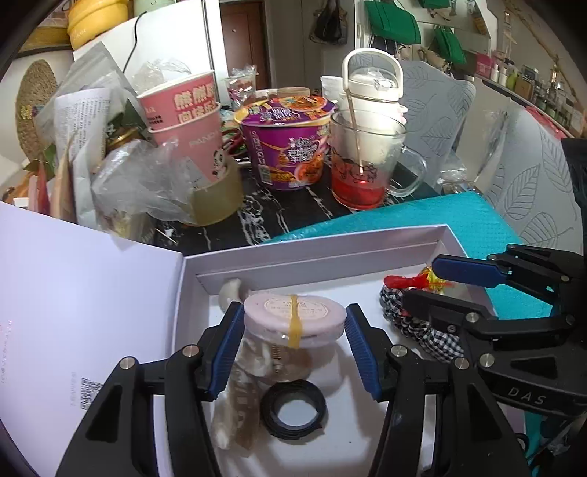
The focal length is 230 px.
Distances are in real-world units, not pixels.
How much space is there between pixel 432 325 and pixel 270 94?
627 millimetres

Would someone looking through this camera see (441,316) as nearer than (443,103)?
Yes

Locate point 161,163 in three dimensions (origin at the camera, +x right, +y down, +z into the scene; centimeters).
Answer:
(-11.3, -7.2, 16.0)

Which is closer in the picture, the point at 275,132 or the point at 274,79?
the point at 275,132

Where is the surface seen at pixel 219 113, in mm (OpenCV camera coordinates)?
(-80, -147, 206)

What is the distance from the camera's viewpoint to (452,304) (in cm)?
9.3

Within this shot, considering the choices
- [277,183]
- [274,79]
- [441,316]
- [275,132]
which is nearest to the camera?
[441,316]

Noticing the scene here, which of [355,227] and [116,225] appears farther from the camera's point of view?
[355,227]

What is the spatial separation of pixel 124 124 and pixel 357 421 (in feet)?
1.52

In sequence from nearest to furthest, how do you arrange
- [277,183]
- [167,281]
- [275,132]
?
1. [167,281]
2. [275,132]
3. [277,183]

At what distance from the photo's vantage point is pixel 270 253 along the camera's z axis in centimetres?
16.0

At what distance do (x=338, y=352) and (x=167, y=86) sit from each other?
27.2 cm

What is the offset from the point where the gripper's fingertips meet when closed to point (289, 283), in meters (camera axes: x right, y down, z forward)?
(-0.002, -0.006, 0.055)

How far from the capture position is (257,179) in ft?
1.03

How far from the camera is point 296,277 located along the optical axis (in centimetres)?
18.2

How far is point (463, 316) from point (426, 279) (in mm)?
87

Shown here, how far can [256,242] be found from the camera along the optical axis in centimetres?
24.8

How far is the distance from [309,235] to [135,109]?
361mm

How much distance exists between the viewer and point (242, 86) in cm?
43.9

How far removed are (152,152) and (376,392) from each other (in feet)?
0.66

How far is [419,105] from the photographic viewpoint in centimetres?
43.7

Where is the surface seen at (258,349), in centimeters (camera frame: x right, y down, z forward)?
(-2.0, 6.2, 12.6)

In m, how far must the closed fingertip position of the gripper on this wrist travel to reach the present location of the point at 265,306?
0.02

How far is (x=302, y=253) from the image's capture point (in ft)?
0.54

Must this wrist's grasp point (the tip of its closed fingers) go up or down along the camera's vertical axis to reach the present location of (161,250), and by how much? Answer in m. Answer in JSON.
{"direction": "up", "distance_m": 0.033}

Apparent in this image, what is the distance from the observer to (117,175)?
4.43 inches

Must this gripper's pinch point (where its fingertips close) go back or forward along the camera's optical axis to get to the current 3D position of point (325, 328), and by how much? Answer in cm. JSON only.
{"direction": "back", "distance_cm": 2.7}
